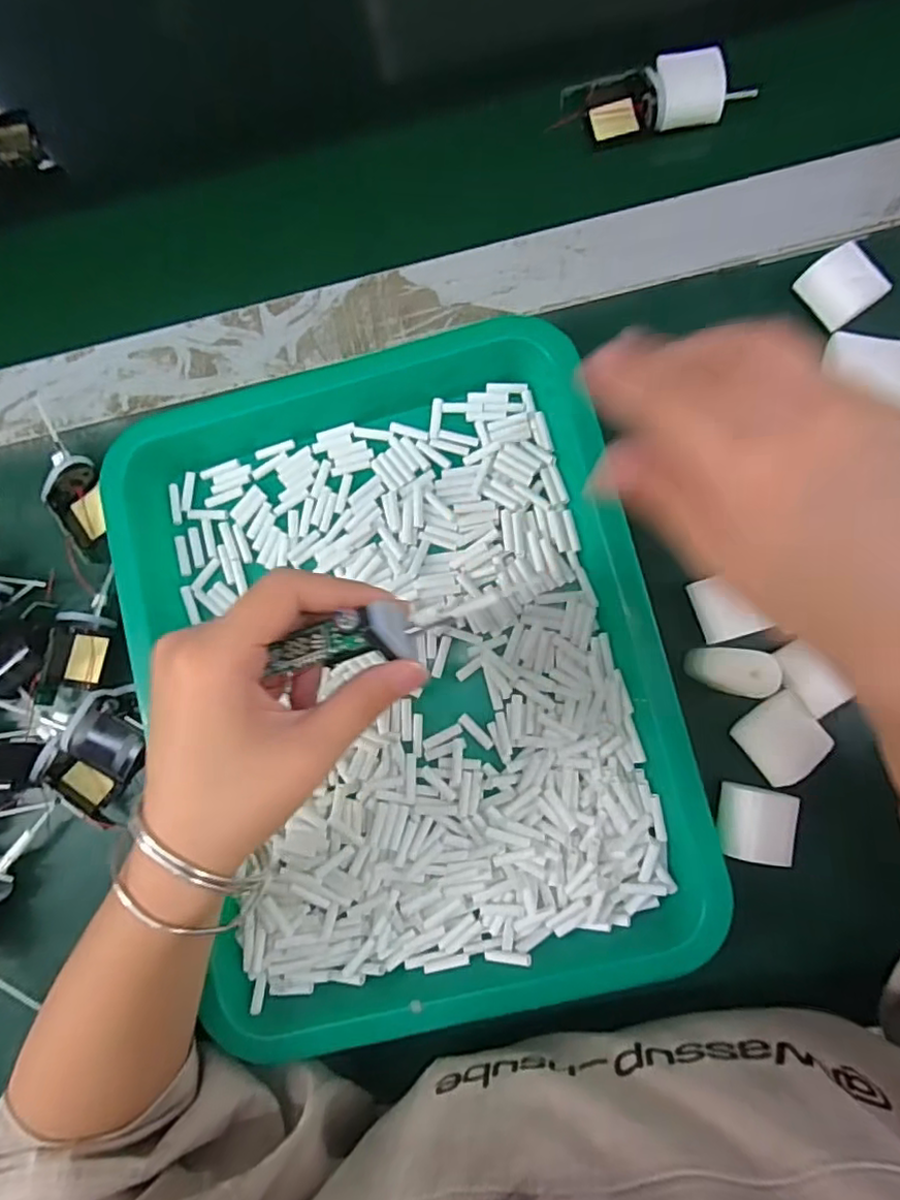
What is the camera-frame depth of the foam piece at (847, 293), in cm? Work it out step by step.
Edges: (811, 312), (872, 260)
True size parallel to the image plane ~ 4.2 cm
Size in pixels = sqrt((872 - 811)**2 + (312 - 260)**2) = 80 px
Focal length ~ 610 px
Distance from the camera = focal length * true size / size in pixels = 610 * 4.2 / 80 = 32.0 cm
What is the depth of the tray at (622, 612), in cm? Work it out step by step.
Edges: (323, 367), (473, 1034)
True size parallel to the image plane ~ 34.9 cm
Size in pixels = sqrt((473 - 323)**2 + (1034 - 367)**2) = 684 px
Distance from the camera = focal length * true size / size in pixels = 610 * 34.9 / 684 = 31.1 cm
